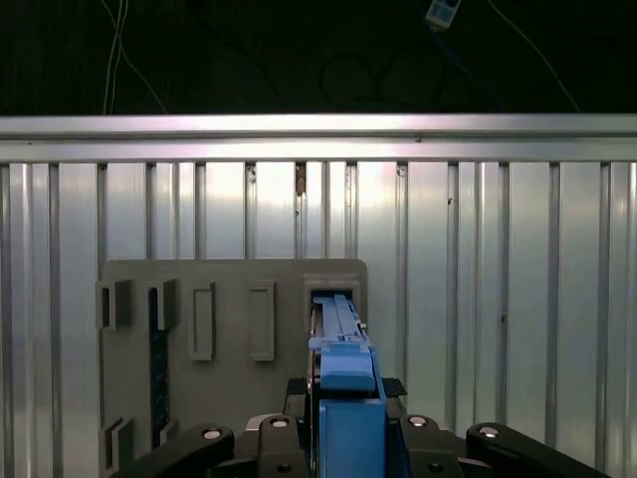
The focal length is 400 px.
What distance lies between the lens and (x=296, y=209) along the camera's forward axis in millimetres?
314

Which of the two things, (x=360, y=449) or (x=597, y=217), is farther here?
(x=597, y=217)

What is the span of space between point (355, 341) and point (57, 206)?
0.947ft

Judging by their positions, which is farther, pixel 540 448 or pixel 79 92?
pixel 79 92

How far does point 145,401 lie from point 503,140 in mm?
348

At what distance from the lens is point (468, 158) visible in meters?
0.310

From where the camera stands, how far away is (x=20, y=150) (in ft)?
1.037

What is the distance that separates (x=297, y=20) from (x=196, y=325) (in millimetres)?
1107

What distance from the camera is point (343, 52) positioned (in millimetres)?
1141

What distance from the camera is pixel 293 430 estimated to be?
106mm

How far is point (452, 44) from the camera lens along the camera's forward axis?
1.127 meters

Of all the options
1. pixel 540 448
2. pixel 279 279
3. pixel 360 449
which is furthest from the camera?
pixel 279 279

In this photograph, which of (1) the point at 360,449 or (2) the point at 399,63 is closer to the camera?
(1) the point at 360,449

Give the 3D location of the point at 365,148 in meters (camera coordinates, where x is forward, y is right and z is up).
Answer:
(0.311, 0.039, 0.074)

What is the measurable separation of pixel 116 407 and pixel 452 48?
47.41 inches

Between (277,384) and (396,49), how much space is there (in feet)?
3.599

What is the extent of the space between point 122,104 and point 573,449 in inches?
50.95

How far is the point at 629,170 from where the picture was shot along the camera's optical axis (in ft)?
1.012

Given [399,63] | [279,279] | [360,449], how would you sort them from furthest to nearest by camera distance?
[399,63] > [279,279] > [360,449]

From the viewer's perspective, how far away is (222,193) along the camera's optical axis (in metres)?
0.314

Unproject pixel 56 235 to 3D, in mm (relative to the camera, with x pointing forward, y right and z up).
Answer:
(318, -211, 6)

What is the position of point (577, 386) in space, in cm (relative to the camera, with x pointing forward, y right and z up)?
(31.1, 20.9, -11.4)

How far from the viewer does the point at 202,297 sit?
0.979 ft
